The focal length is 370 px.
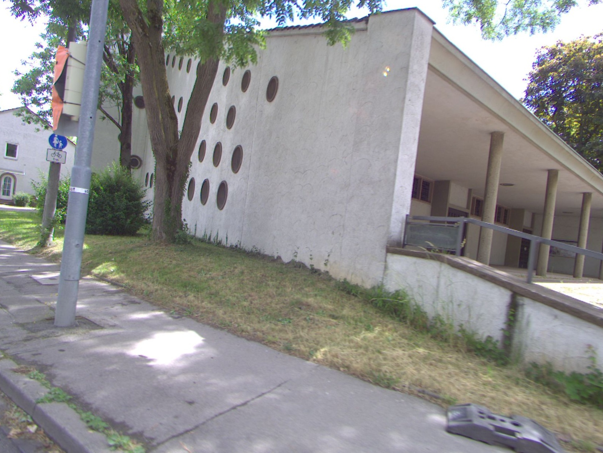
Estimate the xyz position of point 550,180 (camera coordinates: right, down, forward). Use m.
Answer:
(8.51, -1.51, 12.66)

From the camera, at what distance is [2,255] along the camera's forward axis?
846 centimetres

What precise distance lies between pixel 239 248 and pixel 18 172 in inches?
1327

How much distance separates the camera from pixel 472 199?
1826cm

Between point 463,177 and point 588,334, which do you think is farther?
point 463,177

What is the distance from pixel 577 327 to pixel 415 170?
322 centimetres

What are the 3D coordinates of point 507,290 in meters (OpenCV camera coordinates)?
(2.33, 0.70, 4.17)

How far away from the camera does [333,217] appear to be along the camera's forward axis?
24.0 ft

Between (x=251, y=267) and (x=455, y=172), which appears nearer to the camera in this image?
(x=251, y=267)

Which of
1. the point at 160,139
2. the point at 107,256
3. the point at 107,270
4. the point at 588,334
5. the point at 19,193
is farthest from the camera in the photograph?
the point at 19,193

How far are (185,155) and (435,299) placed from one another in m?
6.95

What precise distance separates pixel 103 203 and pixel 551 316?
39.3 feet

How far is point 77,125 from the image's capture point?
4.61 metres

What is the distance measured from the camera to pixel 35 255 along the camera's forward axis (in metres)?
9.05

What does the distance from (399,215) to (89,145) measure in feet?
14.2

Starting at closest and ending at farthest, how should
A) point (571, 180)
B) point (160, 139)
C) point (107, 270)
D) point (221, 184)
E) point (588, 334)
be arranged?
point (588, 334), point (107, 270), point (160, 139), point (221, 184), point (571, 180)

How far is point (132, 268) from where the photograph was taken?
7127 mm

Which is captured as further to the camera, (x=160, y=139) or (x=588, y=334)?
(x=160, y=139)

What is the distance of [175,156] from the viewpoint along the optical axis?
9207 mm

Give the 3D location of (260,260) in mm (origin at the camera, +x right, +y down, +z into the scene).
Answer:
(-1006, 799, 9125)

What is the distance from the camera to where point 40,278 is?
6509 mm

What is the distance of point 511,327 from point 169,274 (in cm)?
552

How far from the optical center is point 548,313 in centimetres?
380
